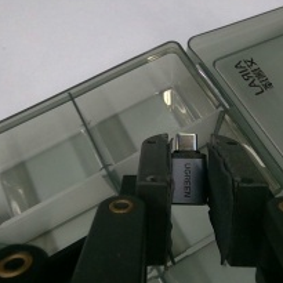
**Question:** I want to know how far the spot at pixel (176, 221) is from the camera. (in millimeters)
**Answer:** 167 millimeters

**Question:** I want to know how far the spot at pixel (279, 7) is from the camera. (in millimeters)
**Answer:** 197 millimeters

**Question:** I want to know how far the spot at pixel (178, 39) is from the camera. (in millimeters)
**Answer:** 214 millimeters

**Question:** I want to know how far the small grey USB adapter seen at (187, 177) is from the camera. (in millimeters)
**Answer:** 89 millimeters

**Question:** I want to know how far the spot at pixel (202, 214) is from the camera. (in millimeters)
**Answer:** 166 millimeters

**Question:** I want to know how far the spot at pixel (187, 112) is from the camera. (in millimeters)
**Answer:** 191 millimeters

